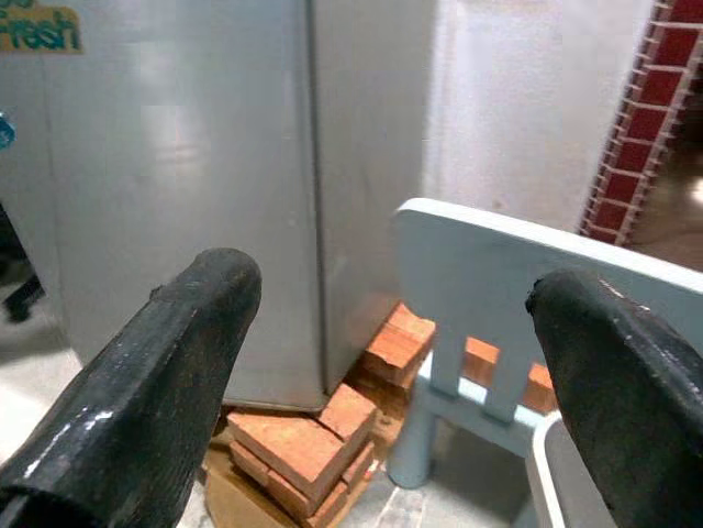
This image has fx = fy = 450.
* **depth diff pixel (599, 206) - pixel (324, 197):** 7.4 in.
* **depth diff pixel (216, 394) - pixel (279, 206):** -16.0 in.
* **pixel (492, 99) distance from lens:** 29.1 in.
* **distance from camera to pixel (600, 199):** 27.3 in.
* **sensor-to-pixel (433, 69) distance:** 30.1 in.
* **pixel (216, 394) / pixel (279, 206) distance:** 16.5 in.
